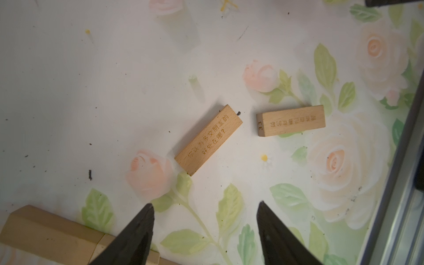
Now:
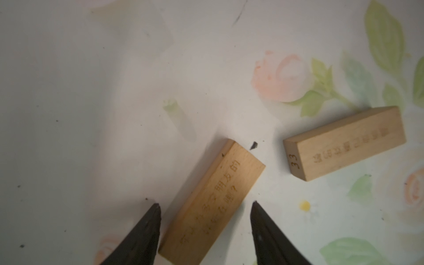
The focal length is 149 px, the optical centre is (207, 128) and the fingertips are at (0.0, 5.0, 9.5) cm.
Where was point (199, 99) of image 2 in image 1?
[210, 79]
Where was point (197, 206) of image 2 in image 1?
[201, 136]
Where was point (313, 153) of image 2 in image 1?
[270, 121]
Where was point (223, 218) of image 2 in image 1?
[214, 147]
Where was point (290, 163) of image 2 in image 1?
[258, 128]
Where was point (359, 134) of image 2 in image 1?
[298, 116]
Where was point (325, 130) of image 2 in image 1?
[280, 110]
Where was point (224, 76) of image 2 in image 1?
[227, 69]
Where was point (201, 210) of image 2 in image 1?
[203, 139]
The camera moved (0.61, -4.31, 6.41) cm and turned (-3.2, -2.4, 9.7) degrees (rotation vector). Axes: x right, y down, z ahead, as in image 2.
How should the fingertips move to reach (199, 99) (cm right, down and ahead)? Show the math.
Match in image 1: (210, 79)
Lens distortion: small, but non-square pixels can throw off triangulation
Depth ≈ 10.0 cm
Right of the camera ≈ -0.5 cm
Down from the camera ≈ -1.8 cm
Offset = (right, down, depth) - fingertips = (-0.5, -1.8, 10.0) - (0.0, 5.0, 9.5) = (-0.5, -6.8, 0.5) cm
Between the fingers? no
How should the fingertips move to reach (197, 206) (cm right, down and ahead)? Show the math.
Match in image 1: (201, 136)
Lens distortion: small
With the camera's turn undone = (201, 136) rotated by (3.2, 2.4, -9.7) degrees = (208, 128)
Disparity in y = 128 - 206 = -78 px
Pixels from centre = 128 - 128 = 0 px
Depth = (focal length · move down - pixels from centre · move ahead) / disparity = (149 · (-4.31) - 0 · 6.41) / (-78) = (-642.19 - 0) / (-78) = -642.19 / (-78) = 8.2 cm
Right of the camera ≈ -0.5 cm
Down from the camera ≈ 4.0 cm
Offset = (right, down, depth) - fingertips = (-0.5, 4.0, 8.2) - (0.0, 5.0, 9.5) = (-0.5, -1.0, -1.3) cm
Between the fingers? maybe
